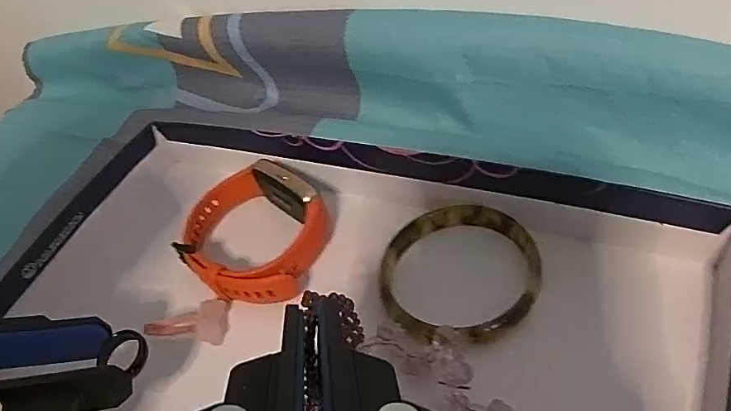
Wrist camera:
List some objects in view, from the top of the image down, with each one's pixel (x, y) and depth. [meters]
1. green jade bangle: [424, 225], 0.201 m
2. orange smart band: [277, 280], 0.192 m

